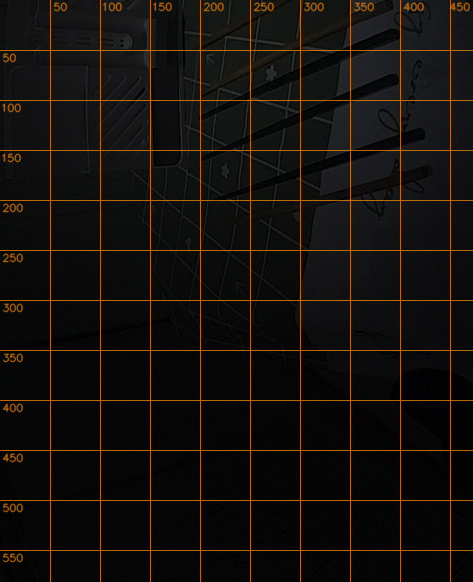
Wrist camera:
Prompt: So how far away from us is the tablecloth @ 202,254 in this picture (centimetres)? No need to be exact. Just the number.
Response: 48

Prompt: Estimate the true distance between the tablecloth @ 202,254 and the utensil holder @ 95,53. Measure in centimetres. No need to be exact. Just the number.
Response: 23

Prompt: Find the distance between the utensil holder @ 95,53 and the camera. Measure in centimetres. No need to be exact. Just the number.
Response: 40

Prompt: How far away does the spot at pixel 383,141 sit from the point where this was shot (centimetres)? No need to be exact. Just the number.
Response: 26

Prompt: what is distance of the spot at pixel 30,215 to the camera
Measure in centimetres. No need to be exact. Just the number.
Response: 91

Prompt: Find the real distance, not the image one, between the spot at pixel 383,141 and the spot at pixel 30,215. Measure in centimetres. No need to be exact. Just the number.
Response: 83

